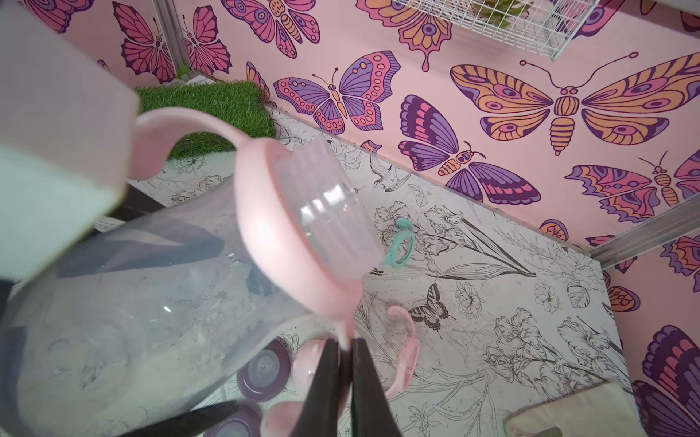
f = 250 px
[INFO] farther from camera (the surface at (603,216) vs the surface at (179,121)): the surface at (603,216)
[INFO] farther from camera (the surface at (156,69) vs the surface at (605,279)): the surface at (156,69)
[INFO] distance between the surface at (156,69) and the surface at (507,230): 38.7 inches
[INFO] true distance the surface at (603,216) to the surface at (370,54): 24.1 inches
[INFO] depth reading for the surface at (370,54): 20.4 inches
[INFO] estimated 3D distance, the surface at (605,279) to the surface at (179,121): 33.5 inches
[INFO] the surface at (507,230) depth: 22.6 inches
